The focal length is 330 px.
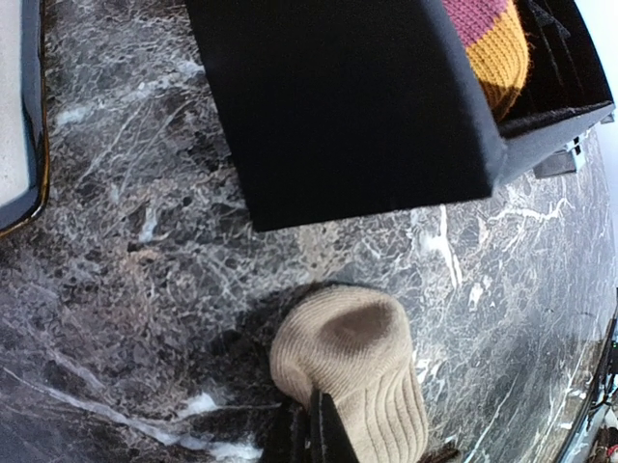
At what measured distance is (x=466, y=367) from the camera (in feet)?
0.505

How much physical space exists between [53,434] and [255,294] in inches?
3.09

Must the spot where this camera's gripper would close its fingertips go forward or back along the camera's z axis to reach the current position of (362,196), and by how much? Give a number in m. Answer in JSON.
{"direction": "back", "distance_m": 0.036}

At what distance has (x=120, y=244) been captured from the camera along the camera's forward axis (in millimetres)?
81

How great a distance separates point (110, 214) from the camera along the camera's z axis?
0.080 meters

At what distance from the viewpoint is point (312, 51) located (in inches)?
2.10

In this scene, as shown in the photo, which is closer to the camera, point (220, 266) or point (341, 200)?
point (341, 200)

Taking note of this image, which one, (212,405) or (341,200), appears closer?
(341,200)

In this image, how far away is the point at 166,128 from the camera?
89mm

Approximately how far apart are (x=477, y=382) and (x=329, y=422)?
0.136m

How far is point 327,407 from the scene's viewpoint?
0.265 ft

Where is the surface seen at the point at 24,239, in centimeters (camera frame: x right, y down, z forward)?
(-7.4, 0.2, 6.7)

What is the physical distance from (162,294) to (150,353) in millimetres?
18

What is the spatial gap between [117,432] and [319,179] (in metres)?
0.090

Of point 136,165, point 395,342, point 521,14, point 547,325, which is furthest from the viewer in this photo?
point 547,325

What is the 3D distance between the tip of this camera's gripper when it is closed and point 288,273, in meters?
0.044

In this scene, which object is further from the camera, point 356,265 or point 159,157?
point 356,265

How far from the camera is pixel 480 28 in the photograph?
61 millimetres

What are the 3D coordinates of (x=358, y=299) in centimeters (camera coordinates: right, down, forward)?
(1.9, 2.2, 10.8)

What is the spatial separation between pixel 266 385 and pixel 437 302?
0.088 metres

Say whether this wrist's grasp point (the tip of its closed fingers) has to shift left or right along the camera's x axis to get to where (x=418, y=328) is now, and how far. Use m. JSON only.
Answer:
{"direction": "right", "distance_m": 0.049}

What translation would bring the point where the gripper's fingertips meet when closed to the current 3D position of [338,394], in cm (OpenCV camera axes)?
(0.9, -0.4, 0.2)

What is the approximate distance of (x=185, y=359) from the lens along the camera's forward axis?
8.8 centimetres

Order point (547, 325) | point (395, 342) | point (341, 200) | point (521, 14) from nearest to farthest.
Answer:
point (341, 200)
point (395, 342)
point (521, 14)
point (547, 325)

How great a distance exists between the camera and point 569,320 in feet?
0.853

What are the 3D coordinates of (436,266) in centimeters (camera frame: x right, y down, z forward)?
(6.2, 1.6, 14.3)

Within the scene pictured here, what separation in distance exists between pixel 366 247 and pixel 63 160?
106 mm
